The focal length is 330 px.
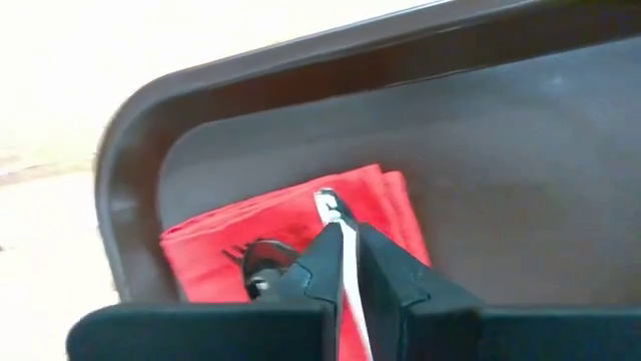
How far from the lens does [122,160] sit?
0.153m

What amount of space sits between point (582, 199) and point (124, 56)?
0.208m

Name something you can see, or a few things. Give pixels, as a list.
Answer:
- black utensil [262, 263]
- thin silver utensil [349, 250]

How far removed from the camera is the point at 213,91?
136 mm

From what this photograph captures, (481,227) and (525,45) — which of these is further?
(481,227)

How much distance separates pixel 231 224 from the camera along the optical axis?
14.6 centimetres

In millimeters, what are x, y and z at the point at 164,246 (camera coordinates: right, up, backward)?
(-76, -30, -155)

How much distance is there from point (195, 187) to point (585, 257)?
0.556 ft

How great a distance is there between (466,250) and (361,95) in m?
0.076

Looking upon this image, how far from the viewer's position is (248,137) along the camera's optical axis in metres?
0.148

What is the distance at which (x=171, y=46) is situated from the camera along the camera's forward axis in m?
0.150

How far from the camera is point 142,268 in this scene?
0.558 ft

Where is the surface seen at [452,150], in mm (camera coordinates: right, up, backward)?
(50, 13, -126)

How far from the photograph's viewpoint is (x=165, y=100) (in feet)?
0.462

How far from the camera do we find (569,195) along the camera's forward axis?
11.8 cm

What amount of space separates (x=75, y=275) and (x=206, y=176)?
124 millimetres

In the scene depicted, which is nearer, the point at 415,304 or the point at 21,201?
the point at 415,304

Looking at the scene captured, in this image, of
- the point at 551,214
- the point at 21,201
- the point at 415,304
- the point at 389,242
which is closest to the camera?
the point at 415,304
